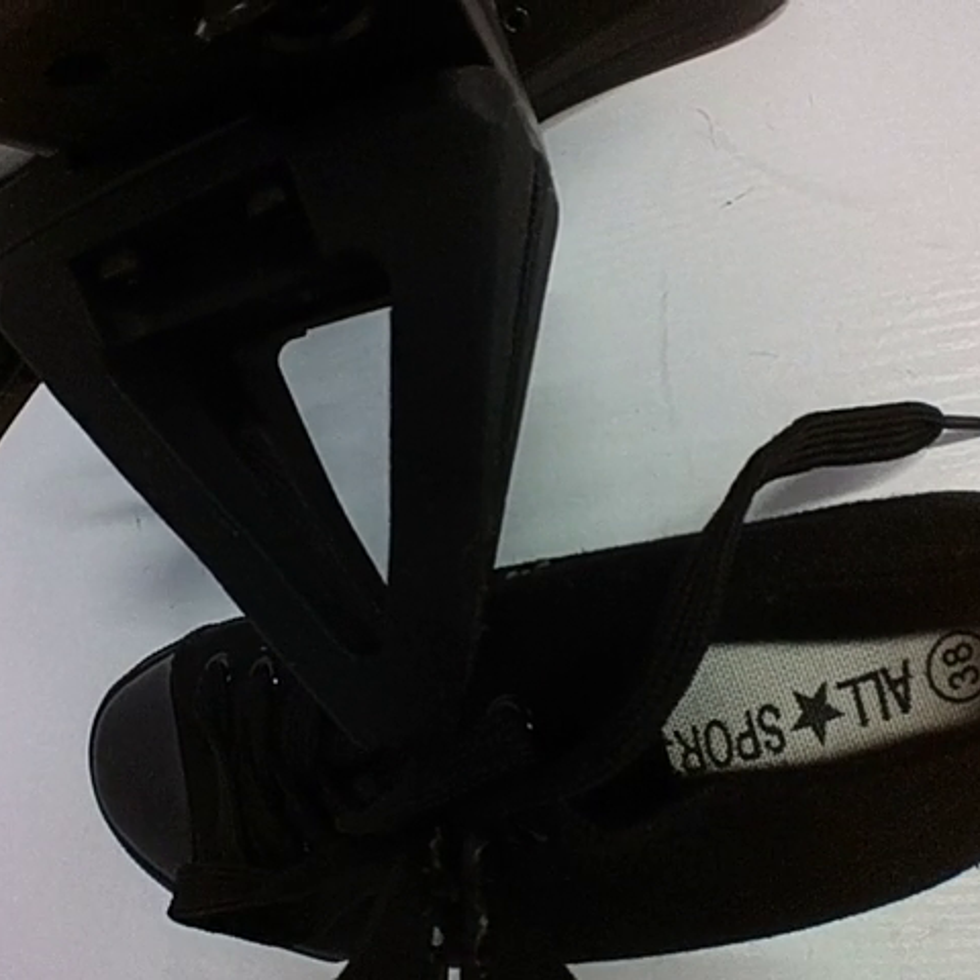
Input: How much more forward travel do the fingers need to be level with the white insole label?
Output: about 0.9in
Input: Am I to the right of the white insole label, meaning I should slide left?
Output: no
